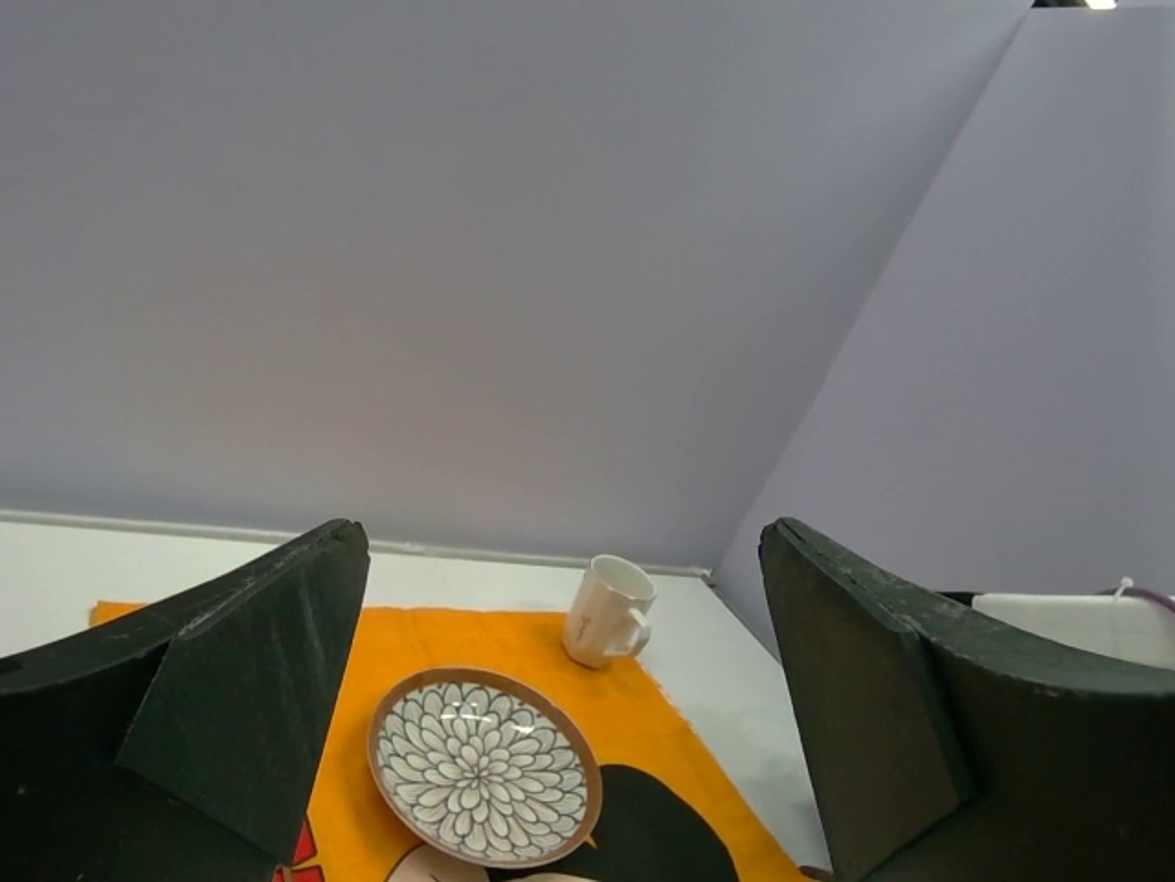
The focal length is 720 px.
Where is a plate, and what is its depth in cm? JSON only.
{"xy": [487, 765], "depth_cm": 62.3}
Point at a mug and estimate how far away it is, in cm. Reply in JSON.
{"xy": [610, 612], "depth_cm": 78.9}
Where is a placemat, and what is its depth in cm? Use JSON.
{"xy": [671, 726], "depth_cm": 79.0}
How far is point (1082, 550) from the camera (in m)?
0.802
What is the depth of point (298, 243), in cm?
68.5
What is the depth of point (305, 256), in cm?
69.3
